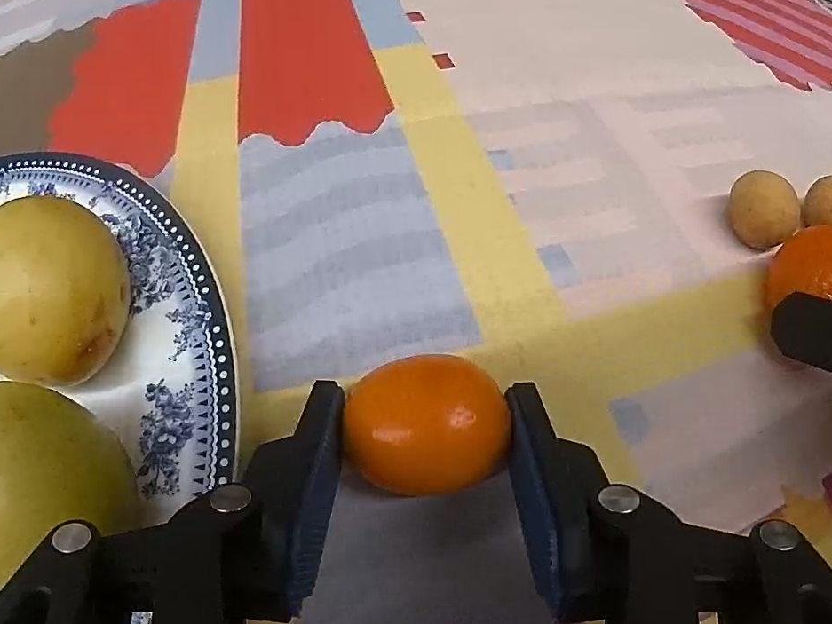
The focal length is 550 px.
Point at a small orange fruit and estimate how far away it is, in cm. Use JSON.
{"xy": [427, 422], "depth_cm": 9.8}
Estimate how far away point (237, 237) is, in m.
0.163
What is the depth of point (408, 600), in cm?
10.1
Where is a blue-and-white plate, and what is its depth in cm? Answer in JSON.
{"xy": [165, 390], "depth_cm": 11.9}
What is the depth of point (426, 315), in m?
0.147
